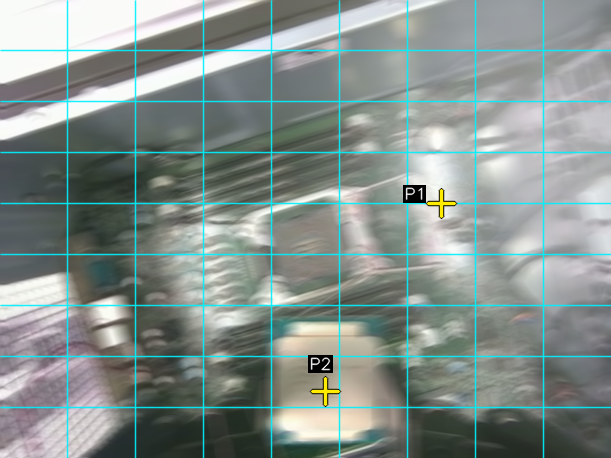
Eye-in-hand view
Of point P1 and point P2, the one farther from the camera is point P1.
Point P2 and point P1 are 0.19 m apart.
